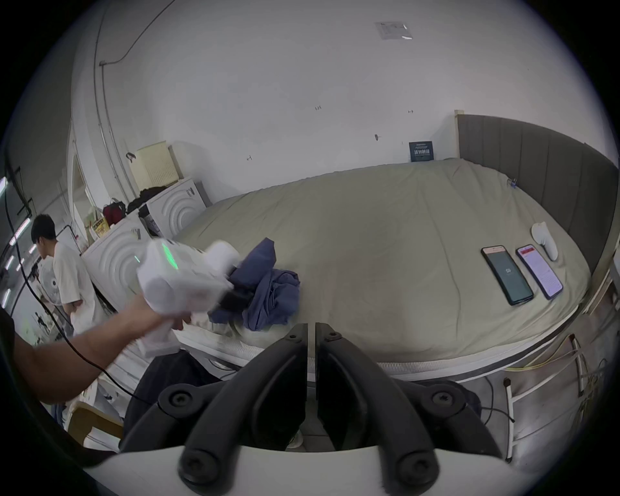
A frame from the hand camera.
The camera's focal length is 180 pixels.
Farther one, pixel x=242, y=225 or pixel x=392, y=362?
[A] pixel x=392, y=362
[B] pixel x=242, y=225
B
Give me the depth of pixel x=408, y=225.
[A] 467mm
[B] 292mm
A
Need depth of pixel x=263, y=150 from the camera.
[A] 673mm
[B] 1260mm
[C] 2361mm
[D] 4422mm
B
